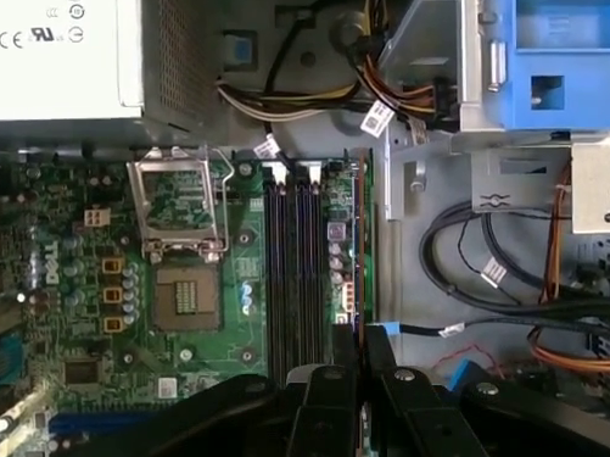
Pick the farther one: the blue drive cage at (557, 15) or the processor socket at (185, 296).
processor socket
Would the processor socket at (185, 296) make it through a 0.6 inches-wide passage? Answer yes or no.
No.
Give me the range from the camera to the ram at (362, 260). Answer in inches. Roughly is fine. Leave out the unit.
12
